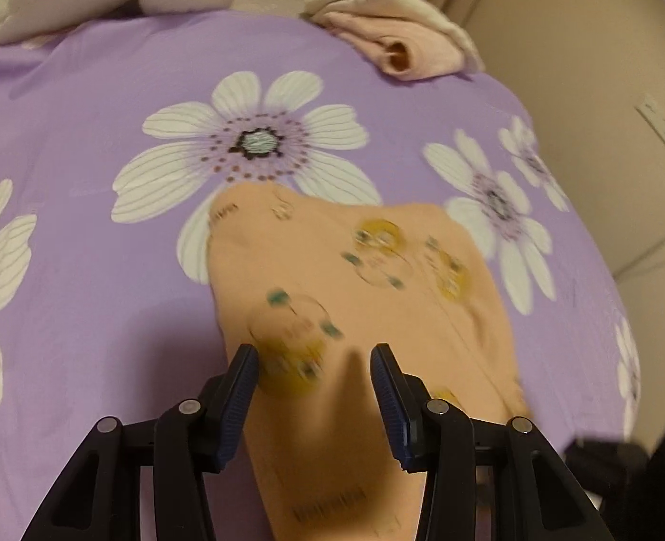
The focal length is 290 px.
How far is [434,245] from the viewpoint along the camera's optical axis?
0.657 feet

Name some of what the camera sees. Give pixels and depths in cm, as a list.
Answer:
- peach garment [344,292]: 16.3 cm

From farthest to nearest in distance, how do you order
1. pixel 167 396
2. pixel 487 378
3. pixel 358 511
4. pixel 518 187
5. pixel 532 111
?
1. pixel 532 111
2. pixel 518 187
3. pixel 487 378
4. pixel 167 396
5. pixel 358 511

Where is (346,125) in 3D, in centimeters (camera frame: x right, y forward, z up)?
(1.6, 28.9, 15.5)

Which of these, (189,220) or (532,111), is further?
(532,111)

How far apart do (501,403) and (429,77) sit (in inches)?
17.15

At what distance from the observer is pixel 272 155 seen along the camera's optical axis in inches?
9.28

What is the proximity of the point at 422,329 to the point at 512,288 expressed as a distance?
156mm

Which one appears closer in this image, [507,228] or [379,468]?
[379,468]

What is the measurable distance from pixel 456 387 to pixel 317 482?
0.094 meters

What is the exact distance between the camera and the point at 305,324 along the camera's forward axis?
0.471 feet

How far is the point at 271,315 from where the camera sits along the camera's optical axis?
5.44 inches

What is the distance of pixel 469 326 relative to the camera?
17.7 cm

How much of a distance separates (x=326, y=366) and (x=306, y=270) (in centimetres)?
5.3

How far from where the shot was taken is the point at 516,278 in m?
0.266

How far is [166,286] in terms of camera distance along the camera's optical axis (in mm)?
152

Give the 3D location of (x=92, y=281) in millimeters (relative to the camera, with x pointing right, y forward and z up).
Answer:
(-145, 134, -6)

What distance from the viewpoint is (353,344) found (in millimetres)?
148
